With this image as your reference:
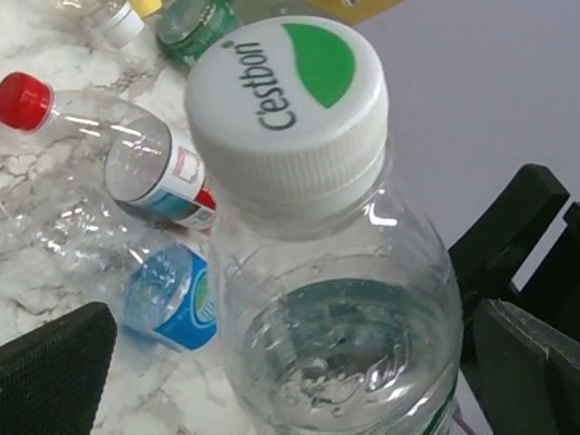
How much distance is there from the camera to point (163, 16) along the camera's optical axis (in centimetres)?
57.3

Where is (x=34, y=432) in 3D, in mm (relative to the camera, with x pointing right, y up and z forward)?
(-45, -38, 112)

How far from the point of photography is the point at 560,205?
9.20 inches

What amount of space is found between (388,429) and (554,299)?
0.113 metres

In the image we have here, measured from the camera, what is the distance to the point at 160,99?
1.796 feet

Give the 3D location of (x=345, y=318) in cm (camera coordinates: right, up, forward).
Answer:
(1.3, -2.3, 14.6)

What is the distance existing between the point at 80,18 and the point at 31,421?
439 mm

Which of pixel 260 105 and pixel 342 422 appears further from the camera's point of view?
pixel 342 422

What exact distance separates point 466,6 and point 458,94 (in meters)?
0.115

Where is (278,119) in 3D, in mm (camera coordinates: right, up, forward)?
(-2, 16, 103)

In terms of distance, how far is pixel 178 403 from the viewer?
46.2cm

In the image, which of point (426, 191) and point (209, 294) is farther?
point (426, 191)

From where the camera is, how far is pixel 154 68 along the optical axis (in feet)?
1.810

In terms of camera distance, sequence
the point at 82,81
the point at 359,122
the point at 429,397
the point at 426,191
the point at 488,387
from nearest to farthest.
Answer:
the point at 359,122 < the point at 488,387 < the point at 429,397 < the point at 82,81 < the point at 426,191

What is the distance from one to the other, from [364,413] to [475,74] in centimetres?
75.9

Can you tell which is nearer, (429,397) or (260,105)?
(260,105)

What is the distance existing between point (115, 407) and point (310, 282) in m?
0.319

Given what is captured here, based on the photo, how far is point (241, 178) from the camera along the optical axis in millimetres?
106

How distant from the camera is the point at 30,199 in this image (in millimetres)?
406

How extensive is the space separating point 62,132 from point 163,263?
0.113 meters

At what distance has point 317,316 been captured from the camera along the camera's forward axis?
0.472 feet

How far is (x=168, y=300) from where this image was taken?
1.371 feet

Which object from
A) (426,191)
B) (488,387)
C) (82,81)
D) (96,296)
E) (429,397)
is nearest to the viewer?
(488,387)
